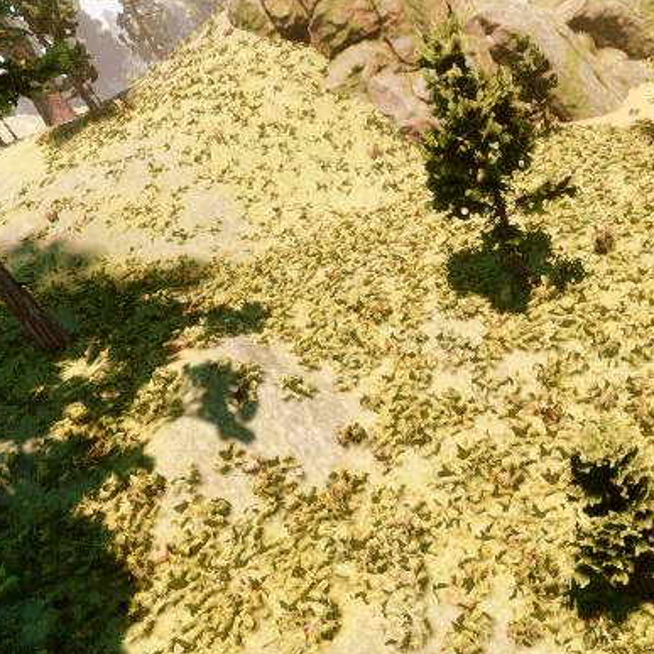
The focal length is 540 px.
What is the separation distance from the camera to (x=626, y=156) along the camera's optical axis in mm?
17367

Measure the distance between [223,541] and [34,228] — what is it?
19.7 m

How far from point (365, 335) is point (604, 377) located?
19.3ft

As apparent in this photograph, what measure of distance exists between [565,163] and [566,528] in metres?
13.8

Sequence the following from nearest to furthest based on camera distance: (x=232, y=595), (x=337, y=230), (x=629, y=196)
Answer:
1. (x=232, y=595)
2. (x=629, y=196)
3. (x=337, y=230)

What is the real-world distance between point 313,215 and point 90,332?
10.1 meters

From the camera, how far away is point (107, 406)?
13.5 metres

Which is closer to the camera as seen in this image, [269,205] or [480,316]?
[480,316]

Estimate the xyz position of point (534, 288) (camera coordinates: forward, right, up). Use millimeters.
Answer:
(13736, 5470, 1000)

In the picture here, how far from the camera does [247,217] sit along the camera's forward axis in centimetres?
2366

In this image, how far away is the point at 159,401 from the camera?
1266 centimetres

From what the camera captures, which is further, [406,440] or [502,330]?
[502,330]

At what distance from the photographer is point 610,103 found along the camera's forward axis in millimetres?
24893

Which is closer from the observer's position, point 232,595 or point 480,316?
point 232,595

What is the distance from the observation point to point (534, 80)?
71.1 ft

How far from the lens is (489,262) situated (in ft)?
50.0

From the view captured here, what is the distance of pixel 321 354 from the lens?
13800 mm

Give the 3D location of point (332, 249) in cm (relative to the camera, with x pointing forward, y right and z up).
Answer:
(1792, 29, 237)

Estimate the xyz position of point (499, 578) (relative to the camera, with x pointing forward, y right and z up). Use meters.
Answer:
(8.44, 2.94, -4.31)

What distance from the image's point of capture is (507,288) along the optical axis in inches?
534

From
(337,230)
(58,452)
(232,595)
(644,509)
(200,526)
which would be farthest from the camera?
(337,230)

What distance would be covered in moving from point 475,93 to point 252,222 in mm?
12433

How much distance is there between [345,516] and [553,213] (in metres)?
11.4
